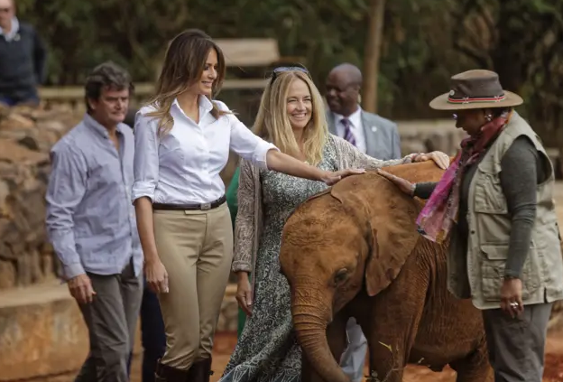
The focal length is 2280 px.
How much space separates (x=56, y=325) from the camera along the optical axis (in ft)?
53.7

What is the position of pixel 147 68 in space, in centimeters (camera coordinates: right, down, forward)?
(-181, -166, 3079)

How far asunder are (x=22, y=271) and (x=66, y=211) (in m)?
5.15

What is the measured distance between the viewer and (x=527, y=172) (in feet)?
31.7

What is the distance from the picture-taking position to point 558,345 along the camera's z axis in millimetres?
18364

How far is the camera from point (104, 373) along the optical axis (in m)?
12.7

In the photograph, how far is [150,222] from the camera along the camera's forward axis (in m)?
10.7

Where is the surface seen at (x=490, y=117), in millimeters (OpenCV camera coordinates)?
(906, -317, 9891)

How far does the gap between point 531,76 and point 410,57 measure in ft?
5.32

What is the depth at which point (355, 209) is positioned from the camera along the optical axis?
34.5ft

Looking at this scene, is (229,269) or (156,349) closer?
(229,269)

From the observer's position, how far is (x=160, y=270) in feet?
34.9

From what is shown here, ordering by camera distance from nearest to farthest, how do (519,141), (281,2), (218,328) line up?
1. (519,141)
2. (218,328)
3. (281,2)

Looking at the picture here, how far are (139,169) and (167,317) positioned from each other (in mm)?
729

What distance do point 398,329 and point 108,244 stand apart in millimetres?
2488

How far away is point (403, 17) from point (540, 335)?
19.7 meters

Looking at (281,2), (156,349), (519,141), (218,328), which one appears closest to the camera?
(519,141)

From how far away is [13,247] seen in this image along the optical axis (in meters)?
17.3

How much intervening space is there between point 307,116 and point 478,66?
62.4 feet

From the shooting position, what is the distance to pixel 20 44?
20.7 metres

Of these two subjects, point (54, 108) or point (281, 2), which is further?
point (281, 2)

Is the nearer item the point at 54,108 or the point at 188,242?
the point at 188,242

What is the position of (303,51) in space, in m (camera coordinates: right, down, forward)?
(0.29, -1.83, 29.79)
